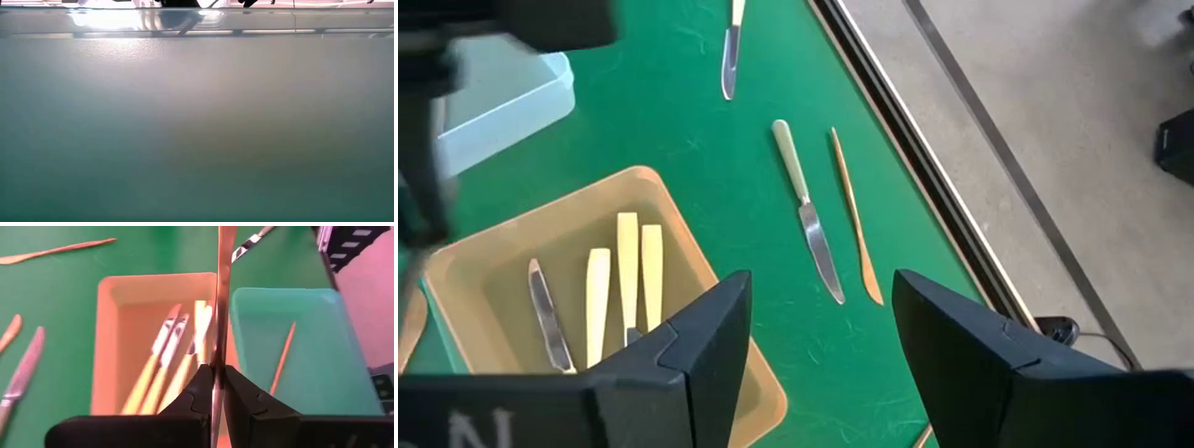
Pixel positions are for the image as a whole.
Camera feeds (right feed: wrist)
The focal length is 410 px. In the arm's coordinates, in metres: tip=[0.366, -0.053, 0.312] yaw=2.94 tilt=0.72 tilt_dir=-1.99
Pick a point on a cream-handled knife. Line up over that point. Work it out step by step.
Cream-handled knife: pixel (807, 212)
Going straight down, the gripper lands at: (749, 345)
Error right in the picture: about 0.059 m
Error up in the picture: about 0.145 m
Picture right, in the arm's axes = (cos(yaw), sin(yaw)) = (cos(2.94), sin(2.94)) = (-0.980, 0.200)
Picture up, in the arm's axes = (-sin(yaw), cos(yaw)) = (-0.200, -0.980)
Move = error right * picture right + error up * picture up = 0.059 * (-0.980, 0.200) + 0.145 * (-0.200, -0.980) = (-0.087, -0.130) m
Target = tip + move = (0.366, -0.053) + (-0.087, -0.130) = (0.279, -0.183) m
Distance to move = sqrt((-0.087)^2 + (-0.130)^2) = 0.156 m
Already lined up (within 0.02 m)? 0.156 >= 0.02, so no
